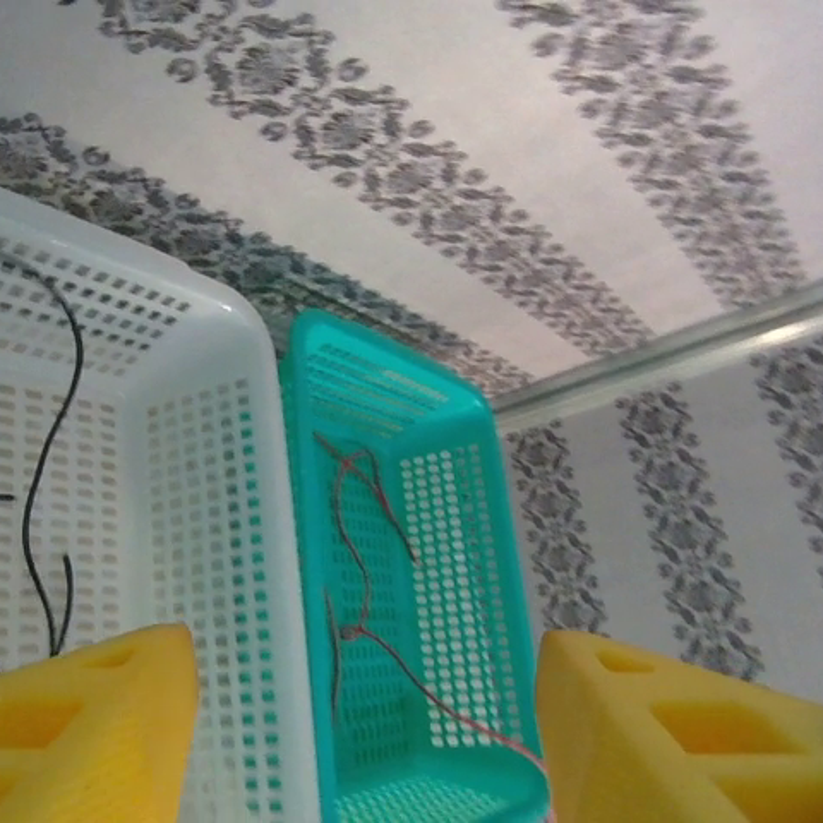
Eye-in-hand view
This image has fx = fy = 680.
Operator: What left-right shift would put the TCP in line with the white basket at 163,501?
A: 123 millimetres to the left
B: 123 millimetres to the right
Robot: A
Operator: What's the z-distance of the white basket at 163,501 from the camera?
A: 201 millimetres
B: 288 millimetres
C: 412 millimetres
D: 141 millimetres
Robot: C
